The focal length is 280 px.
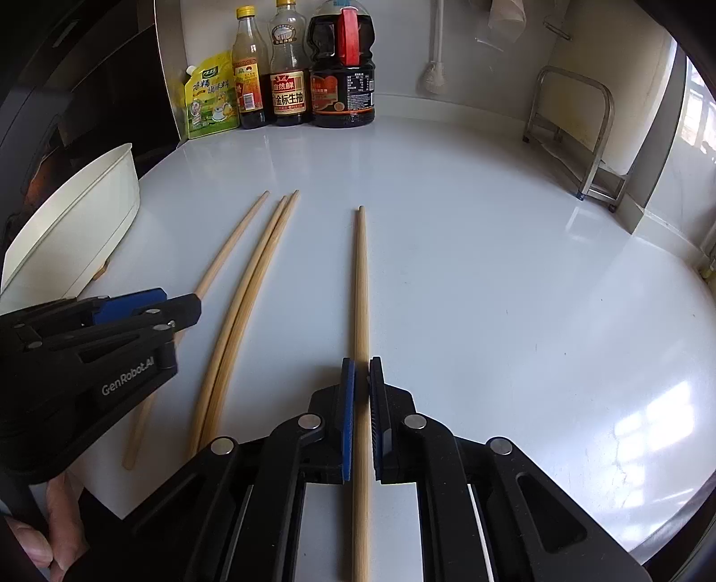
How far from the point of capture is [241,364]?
0.437 feet

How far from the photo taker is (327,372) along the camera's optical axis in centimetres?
13.2

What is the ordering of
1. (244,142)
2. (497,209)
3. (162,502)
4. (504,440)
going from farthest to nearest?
1. (244,142)
2. (497,209)
3. (504,440)
4. (162,502)

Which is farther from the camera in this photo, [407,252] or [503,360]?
[407,252]

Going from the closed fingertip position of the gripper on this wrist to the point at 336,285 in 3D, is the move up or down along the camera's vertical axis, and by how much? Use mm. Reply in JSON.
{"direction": "up", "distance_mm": 48}

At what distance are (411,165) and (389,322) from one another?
8.03 inches

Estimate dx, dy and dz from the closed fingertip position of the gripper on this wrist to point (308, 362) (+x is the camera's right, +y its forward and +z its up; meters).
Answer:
(-0.027, 0.006, 0.008)

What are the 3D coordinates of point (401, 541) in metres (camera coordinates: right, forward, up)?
(0.018, 0.083, -0.098)

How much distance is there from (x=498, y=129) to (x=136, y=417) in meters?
0.611

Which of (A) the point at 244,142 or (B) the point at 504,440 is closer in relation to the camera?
(B) the point at 504,440

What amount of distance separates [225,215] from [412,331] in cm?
18.9

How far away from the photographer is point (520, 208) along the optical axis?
225 millimetres

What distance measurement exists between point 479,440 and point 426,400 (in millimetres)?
33

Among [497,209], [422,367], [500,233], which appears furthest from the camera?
[497,209]

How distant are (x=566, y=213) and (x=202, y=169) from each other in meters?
0.450

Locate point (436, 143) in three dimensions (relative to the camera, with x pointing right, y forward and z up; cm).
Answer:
(10.5, 31.8, 22.1)

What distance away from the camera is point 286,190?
23.6 centimetres

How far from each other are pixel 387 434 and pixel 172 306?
0.403ft

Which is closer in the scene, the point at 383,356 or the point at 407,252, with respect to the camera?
the point at 383,356

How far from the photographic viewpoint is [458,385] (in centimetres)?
12.6

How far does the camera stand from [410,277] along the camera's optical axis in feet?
0.553

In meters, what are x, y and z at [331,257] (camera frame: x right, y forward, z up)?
(-0.018, 0.179, 0.032)

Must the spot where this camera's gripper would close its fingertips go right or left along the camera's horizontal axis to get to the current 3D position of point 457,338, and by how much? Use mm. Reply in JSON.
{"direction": "right", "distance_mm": 52}

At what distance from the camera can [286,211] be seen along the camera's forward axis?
0.678 feet

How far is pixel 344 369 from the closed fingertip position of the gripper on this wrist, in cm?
2.2

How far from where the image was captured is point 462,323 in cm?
14.8

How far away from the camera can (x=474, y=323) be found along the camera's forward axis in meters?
0.148
